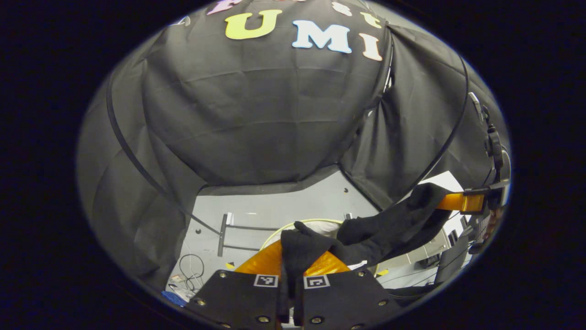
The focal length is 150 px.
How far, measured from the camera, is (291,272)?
0.255 ft

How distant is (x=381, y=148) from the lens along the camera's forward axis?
852 mm

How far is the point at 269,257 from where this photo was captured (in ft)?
0.328

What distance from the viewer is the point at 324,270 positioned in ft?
0.261
